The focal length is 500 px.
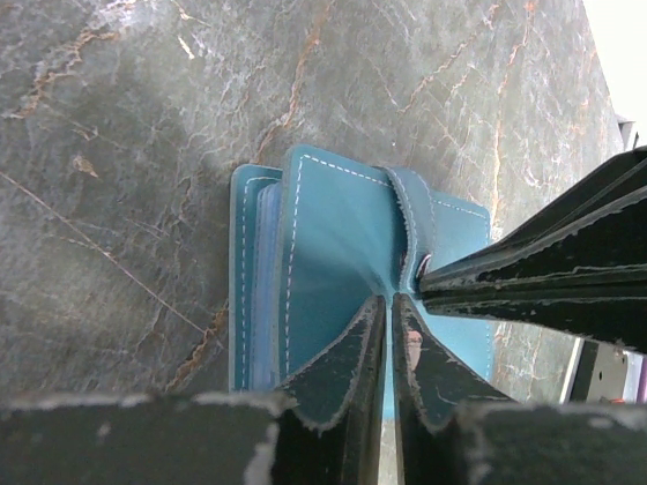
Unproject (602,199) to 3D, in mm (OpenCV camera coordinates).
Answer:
(76, -12, 127)

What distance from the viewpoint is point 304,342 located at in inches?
5.08

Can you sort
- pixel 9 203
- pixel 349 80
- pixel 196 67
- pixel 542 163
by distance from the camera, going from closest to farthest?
pixel 9 203 → pixel 196 67 → pixel 349 80 → pixel 542 163

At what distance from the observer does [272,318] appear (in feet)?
0.41

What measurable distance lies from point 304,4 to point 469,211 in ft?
0.30

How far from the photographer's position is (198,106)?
130 millimetres

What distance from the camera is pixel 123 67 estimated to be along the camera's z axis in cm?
11.8

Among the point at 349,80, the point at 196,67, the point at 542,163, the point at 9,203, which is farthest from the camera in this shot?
the point at 542,163

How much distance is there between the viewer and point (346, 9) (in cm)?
16.8

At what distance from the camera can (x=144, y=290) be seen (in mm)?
119

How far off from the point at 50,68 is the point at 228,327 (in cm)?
6.9

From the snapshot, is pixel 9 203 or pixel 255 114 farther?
pixel 255 114

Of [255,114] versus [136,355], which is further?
[255,114]

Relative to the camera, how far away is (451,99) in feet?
0.70

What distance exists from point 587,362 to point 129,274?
296mm

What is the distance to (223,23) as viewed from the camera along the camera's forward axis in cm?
13.6

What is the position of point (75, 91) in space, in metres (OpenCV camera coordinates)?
(-0.051, -0.031, 0.111)

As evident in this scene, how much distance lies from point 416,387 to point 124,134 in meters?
0.09

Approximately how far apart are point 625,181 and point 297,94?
97 millimetres

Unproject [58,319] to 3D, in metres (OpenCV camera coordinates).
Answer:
(-0.052, 0.015, 0.107)

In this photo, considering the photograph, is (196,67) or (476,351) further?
(476,351)

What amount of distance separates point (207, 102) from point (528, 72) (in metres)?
0.21

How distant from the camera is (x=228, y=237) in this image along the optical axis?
13.4cm
